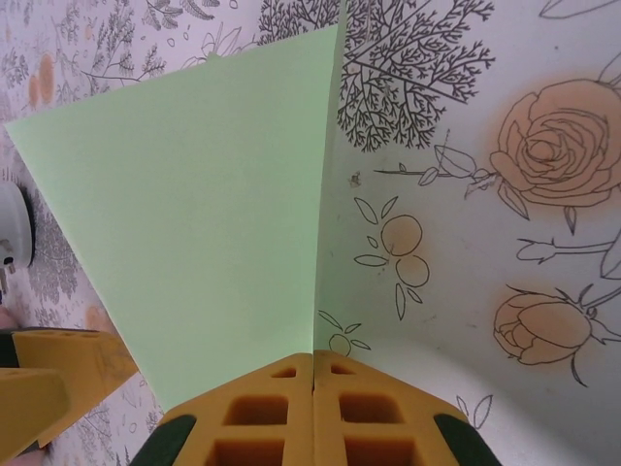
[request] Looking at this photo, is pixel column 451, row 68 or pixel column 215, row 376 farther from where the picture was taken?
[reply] Pixel column 215, row 376.
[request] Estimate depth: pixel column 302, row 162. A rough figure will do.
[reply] 11 cm.
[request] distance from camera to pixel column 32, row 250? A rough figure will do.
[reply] 37 cm.
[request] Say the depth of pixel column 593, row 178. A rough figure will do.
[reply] 8 cm.
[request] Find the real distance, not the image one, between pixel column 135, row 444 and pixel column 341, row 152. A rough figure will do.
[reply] 23 cm.
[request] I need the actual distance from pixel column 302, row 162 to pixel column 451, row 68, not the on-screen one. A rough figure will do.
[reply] 5 cm.
